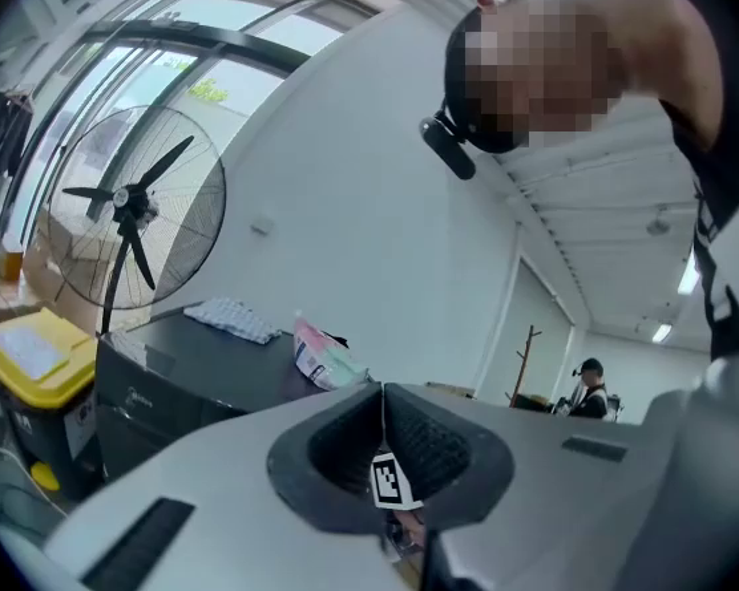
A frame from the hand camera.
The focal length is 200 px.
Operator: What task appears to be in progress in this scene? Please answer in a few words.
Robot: Unclear; possibly handling a gripper device
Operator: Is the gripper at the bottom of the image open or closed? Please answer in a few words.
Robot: Closed, with its tips together
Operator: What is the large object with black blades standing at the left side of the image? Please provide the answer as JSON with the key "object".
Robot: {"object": "fan"}
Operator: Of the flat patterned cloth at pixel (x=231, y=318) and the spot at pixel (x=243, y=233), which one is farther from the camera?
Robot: the spot at pixel (x=243, y=233)
